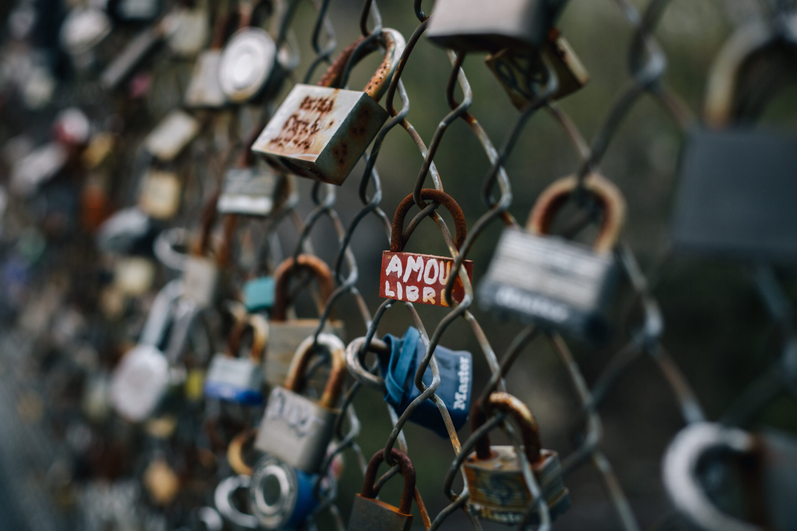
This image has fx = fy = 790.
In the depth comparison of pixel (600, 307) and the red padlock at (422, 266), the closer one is pixel (600, 307).
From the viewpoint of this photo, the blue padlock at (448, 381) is 33 cm away.
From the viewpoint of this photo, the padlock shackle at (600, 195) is 29 cm away.
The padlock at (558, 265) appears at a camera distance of 27 cm.
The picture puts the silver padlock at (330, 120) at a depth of 33 cm.
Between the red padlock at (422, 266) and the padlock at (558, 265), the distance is 6 cm.
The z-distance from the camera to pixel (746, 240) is 22 cm.
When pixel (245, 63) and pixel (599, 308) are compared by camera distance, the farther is pixel (245, 63).
